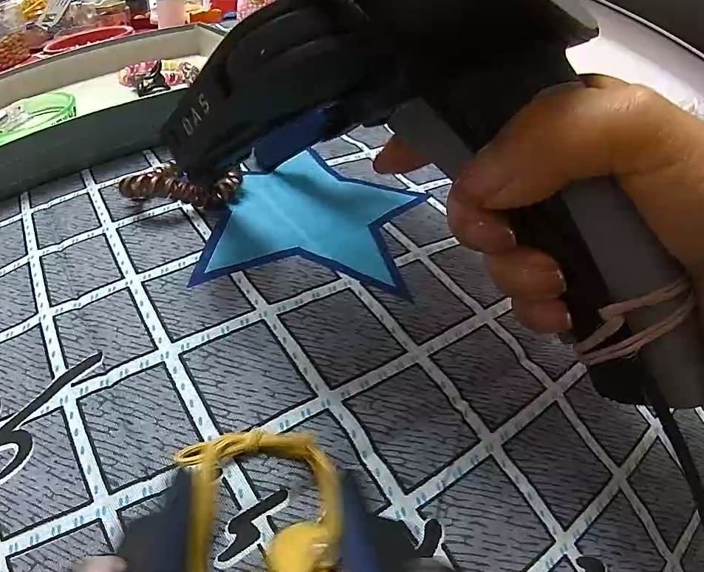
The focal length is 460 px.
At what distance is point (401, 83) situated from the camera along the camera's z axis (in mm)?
97

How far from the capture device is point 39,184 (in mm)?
216

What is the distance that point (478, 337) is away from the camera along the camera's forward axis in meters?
0.176

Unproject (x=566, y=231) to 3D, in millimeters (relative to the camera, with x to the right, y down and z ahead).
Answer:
(57, -16, 110)

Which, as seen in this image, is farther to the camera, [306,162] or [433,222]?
[306,162]

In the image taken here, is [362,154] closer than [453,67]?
No

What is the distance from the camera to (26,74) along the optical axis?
31.4 centimetres

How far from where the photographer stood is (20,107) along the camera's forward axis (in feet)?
0.882

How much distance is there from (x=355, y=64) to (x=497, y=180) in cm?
4.2

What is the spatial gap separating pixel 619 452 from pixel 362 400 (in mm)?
106

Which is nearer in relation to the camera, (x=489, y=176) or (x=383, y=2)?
(x=383, y=2)

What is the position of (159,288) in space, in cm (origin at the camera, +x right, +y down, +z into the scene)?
(-7.6, 0.0, 16.9)

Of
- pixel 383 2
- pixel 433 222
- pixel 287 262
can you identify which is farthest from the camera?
pixel 433 222

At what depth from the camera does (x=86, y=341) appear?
0.475 ft

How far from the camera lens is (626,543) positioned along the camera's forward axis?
121 mm

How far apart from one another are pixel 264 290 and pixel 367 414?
2.56 inches

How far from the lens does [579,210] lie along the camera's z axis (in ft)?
0.345

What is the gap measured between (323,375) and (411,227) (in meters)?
0.100

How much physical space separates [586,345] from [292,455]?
0.302 feet

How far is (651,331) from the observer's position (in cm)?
10.0

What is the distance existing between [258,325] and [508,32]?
0.126m

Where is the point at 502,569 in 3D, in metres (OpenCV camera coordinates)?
(0.049, 0.079, 0.111)

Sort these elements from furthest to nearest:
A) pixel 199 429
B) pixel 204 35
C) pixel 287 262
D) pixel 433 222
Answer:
pixel 204 35, pixel 433 222, pixel 287 262, pixel 199 429
